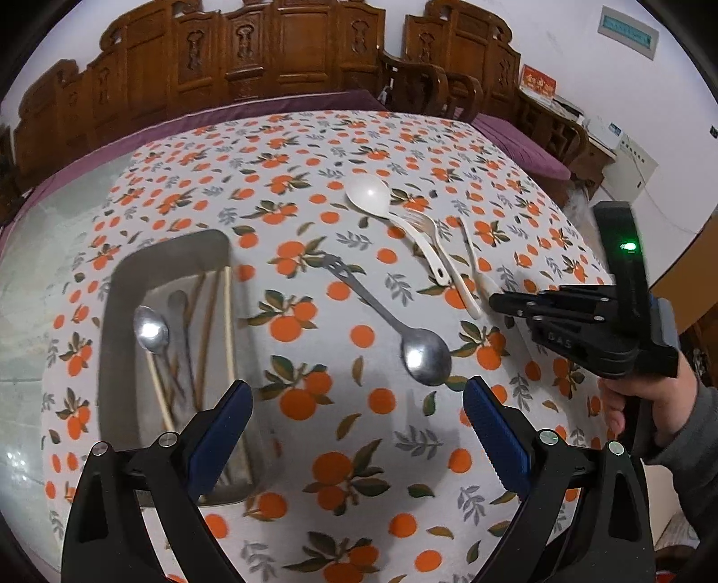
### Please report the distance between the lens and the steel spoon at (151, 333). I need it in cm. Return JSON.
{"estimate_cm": 18.2}

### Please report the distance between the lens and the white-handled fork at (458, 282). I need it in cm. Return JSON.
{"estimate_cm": 26.5}

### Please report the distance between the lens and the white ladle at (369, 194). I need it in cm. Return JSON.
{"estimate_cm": 31.3}

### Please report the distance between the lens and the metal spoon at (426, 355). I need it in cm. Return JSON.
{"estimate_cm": 22.8}

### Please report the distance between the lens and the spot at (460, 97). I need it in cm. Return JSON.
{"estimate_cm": 84.2}

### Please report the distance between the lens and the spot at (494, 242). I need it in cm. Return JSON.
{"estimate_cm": 32.2}

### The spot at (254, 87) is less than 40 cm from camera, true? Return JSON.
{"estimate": false}

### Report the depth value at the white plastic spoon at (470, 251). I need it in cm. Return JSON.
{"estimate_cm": 30.5}

